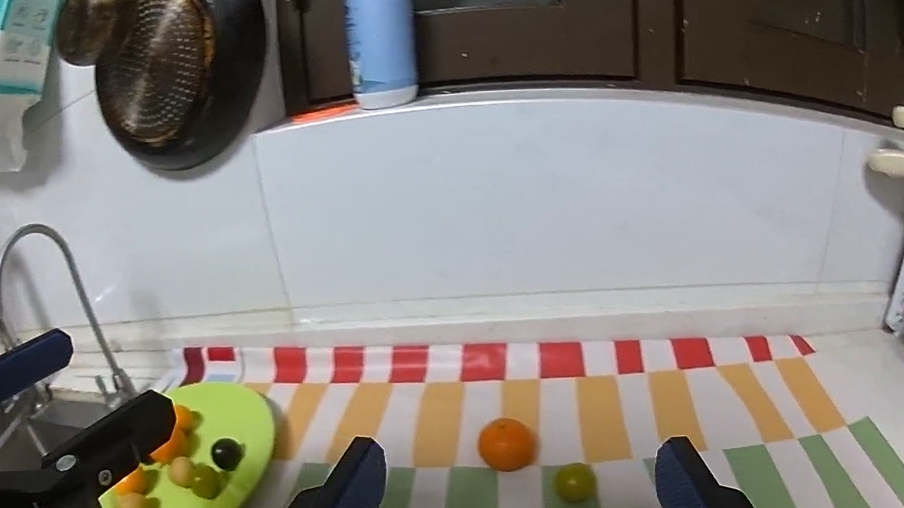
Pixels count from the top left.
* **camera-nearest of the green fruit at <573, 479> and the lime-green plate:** The green fruit
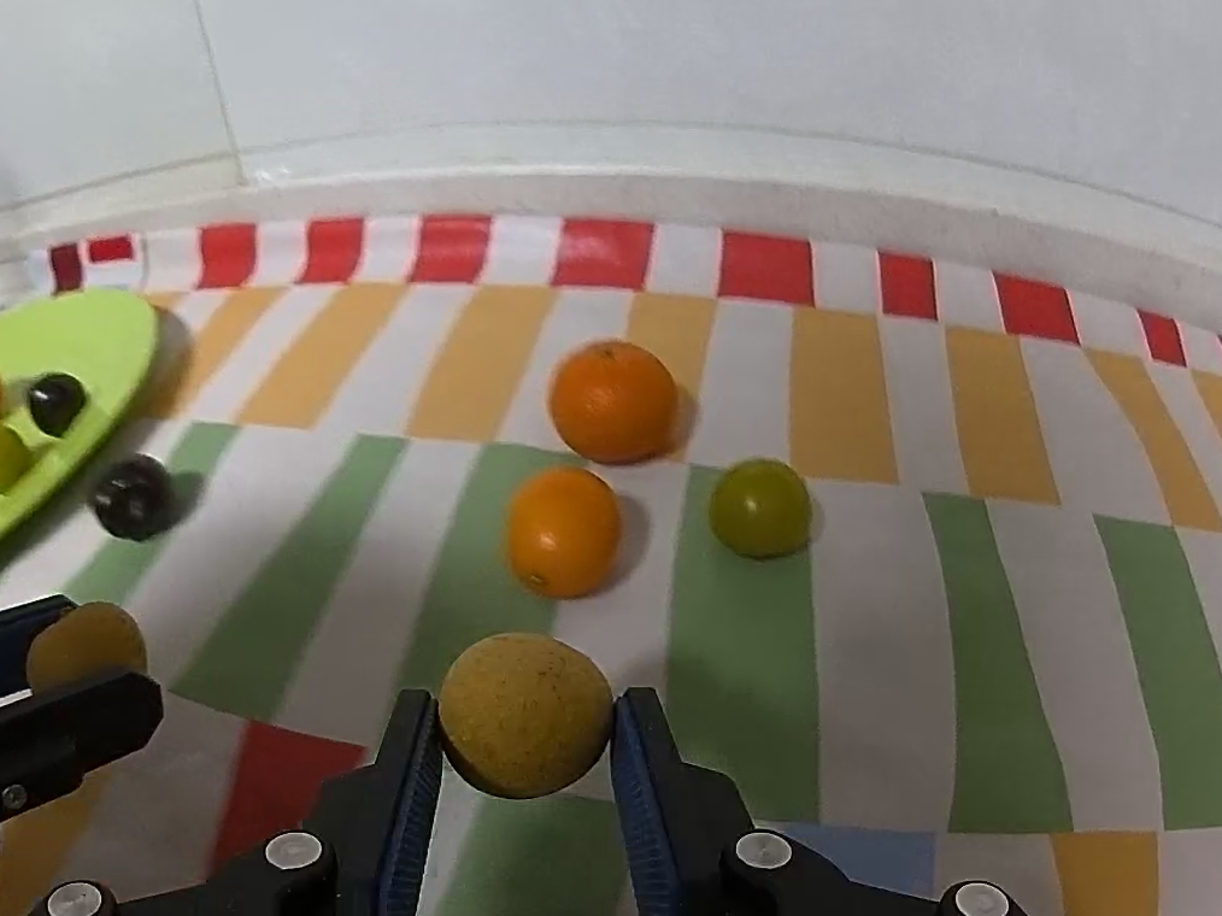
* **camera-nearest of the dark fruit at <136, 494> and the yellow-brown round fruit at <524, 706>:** The yellow-brown round fruit
